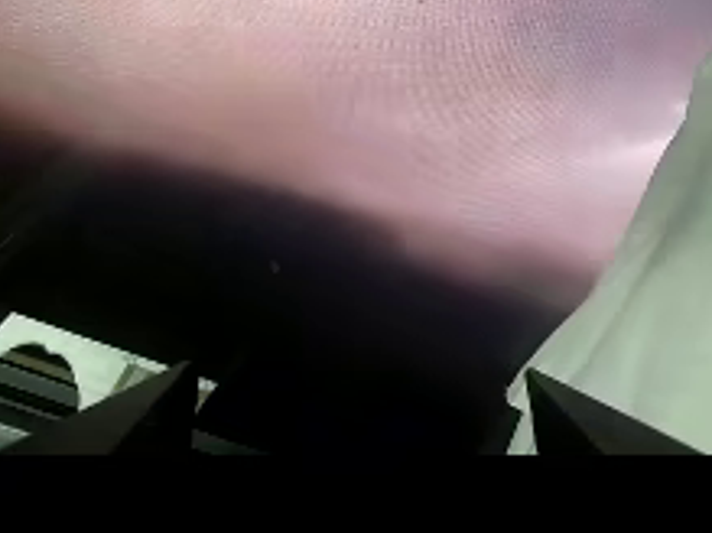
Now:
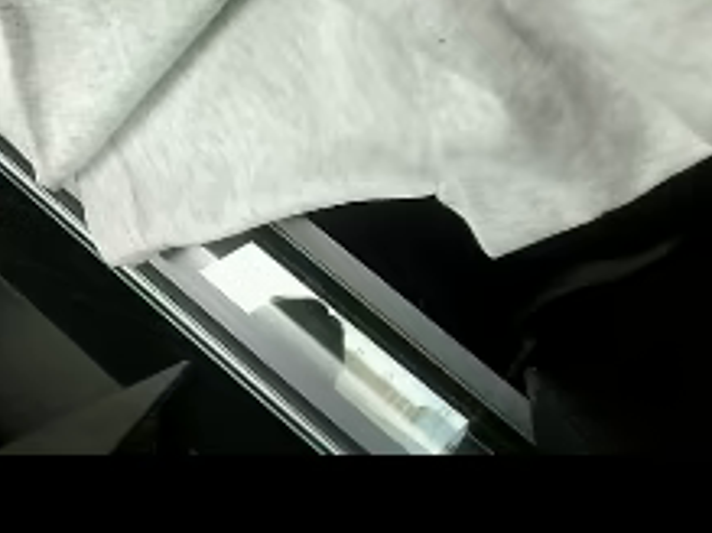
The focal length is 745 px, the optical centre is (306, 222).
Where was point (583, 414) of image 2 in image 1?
on the gripper
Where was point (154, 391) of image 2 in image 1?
on the gripper
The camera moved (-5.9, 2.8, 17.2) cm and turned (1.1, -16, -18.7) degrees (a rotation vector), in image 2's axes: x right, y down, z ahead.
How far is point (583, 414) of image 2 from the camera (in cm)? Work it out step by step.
In image 1: it moves with the camera, so can't triangulate
Depth by eye ≈ 13.2 cm
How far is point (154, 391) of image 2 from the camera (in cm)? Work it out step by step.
In image 1: it moves with the camera, so can't triangulate
Depth by eye ≈ 14.1 cm
